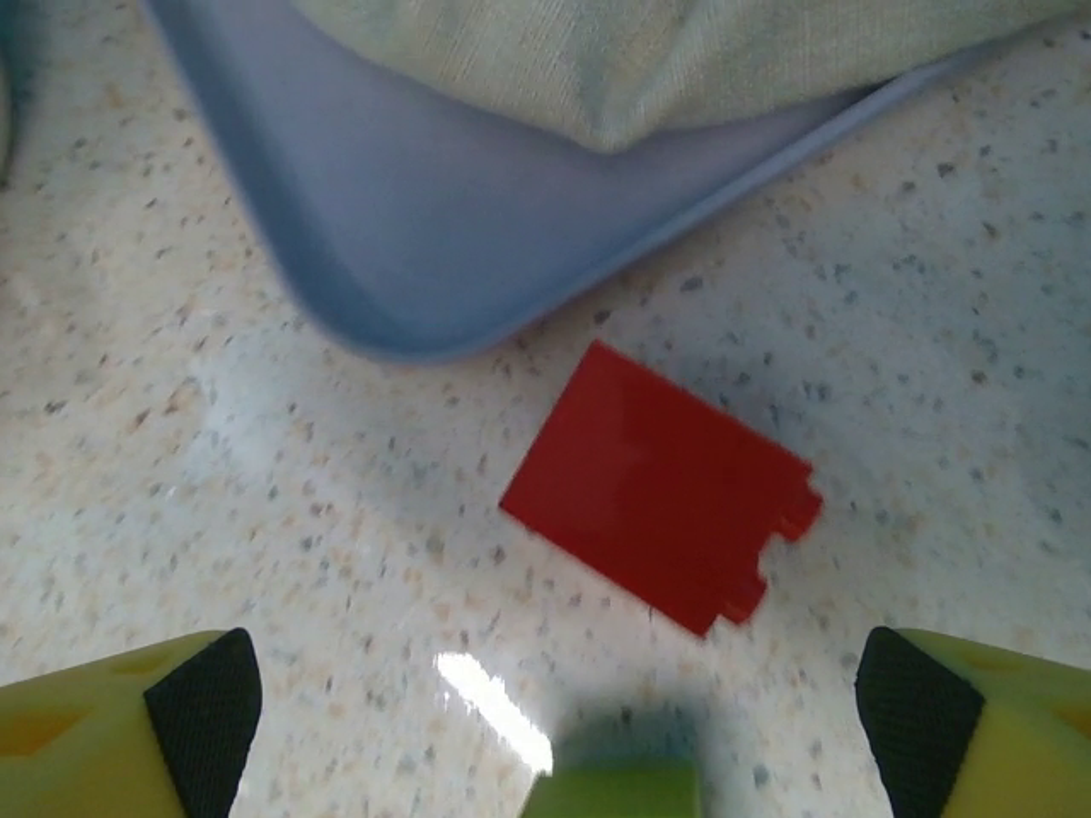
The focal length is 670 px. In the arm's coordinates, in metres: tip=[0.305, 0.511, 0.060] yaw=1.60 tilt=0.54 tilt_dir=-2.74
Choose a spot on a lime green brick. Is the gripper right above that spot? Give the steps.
Lime green brick: at (624, 793)
Spot straight below the gripper: (601, 594)
Offset right in the picture ≈ 0.006 m
Offset up in the picture ≈ -0.032 m
Picture right, in the arm's axes = (cos(yaw), sin(yaw)) = (cos(1.60), sin(1.60)) = (-0.029, 1.000)
Picture up, in the arm's axes = (-sin(yaw), cos(yaw)) = (-1.000, -0.029)
Move = offset right × picture right + offset up × picture up = 0.006 × (-0.029, 1.000) + (-0.032) × (-1.000, -0.029) = (0.032, 0.007) m
Goal = tip + move = (0.305, 0.511) + (0.032, 0.007) = (0.337, 0.518) m
Distance to move = √(0.032² + 0.007²) = 0.033 m
Lined up (within 0.02 m)? 0.033 ≥ 0.02, so no
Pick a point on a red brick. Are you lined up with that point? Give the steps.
Red brick: at (657, 488)
Spot straight below the gripper: (601, 594)
Offset right in the picture ≈ 0.014 m
Offset up in the picture ≈ 0.025 m
Picture right, in the arm's axes = (cos(yaw), sin(yaw)) = (cos(1.60), sin(1.60)) = (-0.029, 1.000)
Picture up, in the arm's axes = (-sin(yaw), cos(yaw)) = (-1.000, -0.029)
Move = offset right × picture right + offset up × picture up = 0.014 × (-0.029, 1.000) + 0.025 × (-1.000, -0.029) = (-0.025, 0.013) m
Goal = tip + move = (0.305, 0.511) + (-0.025, 0.013) = (0.280, 0.524) m
Distance to move = √((-0.025)² + 0.013²) = 0.028 m
Lined up (within 0.02 m)? 0.028 ≥ 0.02, so no
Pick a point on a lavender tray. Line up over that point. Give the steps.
Lavender tray: at (427, 273)
Spot straight below the gripper: (601, 594)
Offset right in the picture ≈ -0.035 m
Offset up in the picture ≈ 0.067 m
Picture right, in the arm's axes = (cos(yaw), sin(yaw)) = (cos(1.60), sin(1.60)) = (-0.029, 1.000)
Picture up, in the arm's axes = (-sin(yaw), cos(yaw)) = (-1.000, -0.029)
Move = offset right × picture right + offset up × picture up = -0.035 × (-0.029, 1.000) + 0.067 × (-1.000, -0.029) = (-0.066, -0.037) m
Goal = tip + move = (0.305, 0.511) + (-0.066, -0.037) = (0.239, 0.474) m
Distance to move = √((-0.066)² + (-0.037)²) = 0.076 m
Lined up before moving (within 0.02 m)? 0.076 ≥ 0.02, so no
